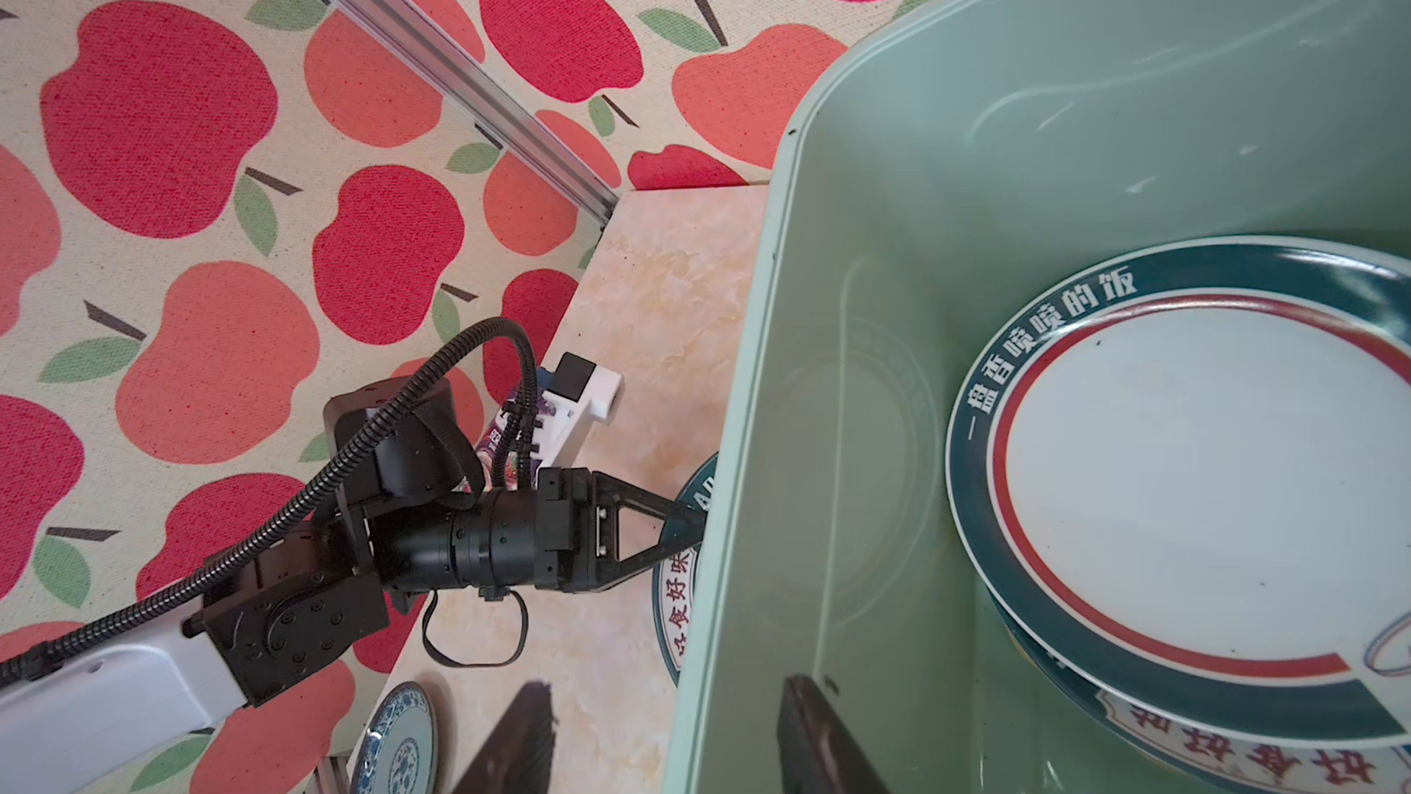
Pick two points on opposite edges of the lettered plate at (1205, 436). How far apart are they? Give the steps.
Real size ≈ 18.2 cm
Opposite edges: (1203, 240), (1203, 729)
Apparent size = 729 - 240 = 489 px
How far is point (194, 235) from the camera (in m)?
0.514
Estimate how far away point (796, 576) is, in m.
0.191
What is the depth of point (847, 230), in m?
0.233
